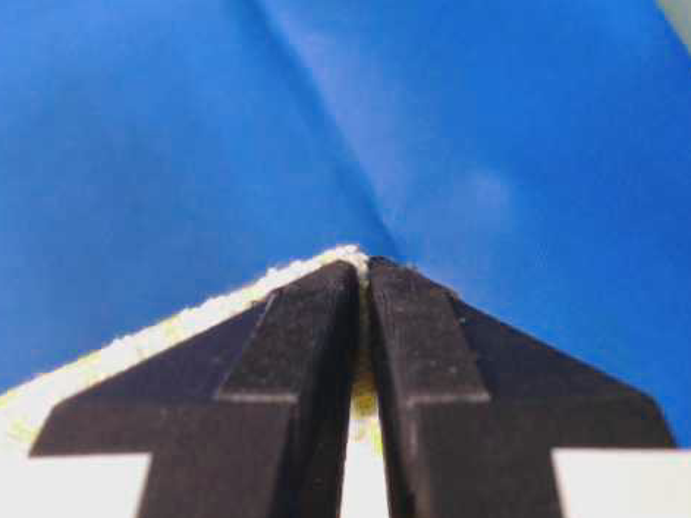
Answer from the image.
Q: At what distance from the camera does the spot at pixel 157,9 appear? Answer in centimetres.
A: roughly 34.6 cm
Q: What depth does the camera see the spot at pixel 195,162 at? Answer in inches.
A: roughly 12.8 in
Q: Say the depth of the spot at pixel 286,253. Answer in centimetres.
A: roughly 31.2 cm
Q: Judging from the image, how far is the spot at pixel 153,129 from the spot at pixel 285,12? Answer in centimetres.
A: roughly 6.4 cm
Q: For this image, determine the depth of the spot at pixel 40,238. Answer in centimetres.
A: roughly 31.9 cm
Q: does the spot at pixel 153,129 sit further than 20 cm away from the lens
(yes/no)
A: yes
